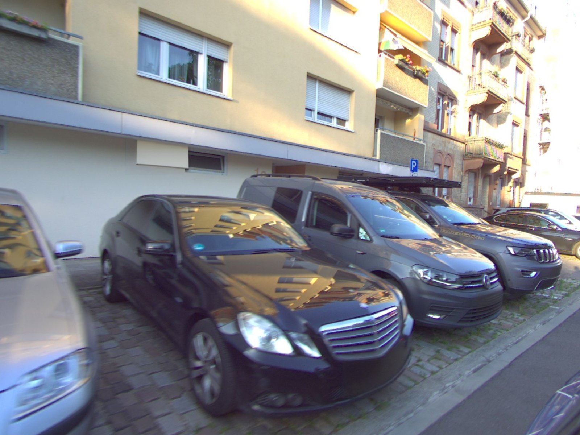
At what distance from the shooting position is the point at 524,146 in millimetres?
26436

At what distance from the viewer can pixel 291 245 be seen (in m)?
4.04

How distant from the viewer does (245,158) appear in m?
9.95

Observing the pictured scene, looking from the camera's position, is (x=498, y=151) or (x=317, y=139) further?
(x=498, y=151)

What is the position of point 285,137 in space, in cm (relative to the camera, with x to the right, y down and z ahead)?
(-14, -231, 1076)

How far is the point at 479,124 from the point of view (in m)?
21.3

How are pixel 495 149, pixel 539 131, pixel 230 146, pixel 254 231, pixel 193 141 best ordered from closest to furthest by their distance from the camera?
1. pixel 254 231
2. pixel 193 141
3. pixel 230 146
4. pixel 495 149
5. pixel 539 131

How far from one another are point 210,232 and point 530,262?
190 inches

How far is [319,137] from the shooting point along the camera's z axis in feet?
38.4

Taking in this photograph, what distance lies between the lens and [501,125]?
73.8 feet

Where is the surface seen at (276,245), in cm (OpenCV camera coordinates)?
(-15, 28, 375)

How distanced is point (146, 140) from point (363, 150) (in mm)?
8005

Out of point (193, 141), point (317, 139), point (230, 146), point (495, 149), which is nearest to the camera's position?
point (193, 141)

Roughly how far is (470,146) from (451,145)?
1889 millimetres

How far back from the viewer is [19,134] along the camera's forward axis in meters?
6.51

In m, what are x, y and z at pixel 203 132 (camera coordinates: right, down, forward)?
(-1.98, -1.89, 8.20)

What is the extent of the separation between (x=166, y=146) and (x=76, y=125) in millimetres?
2222

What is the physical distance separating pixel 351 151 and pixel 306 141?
2.22 meters

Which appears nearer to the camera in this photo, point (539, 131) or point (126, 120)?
point (126, 120)

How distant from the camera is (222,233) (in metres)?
4.48

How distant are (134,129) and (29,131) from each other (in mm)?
1847

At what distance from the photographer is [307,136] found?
37.3 ft

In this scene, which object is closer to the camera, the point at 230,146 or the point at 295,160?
the point at 230,146
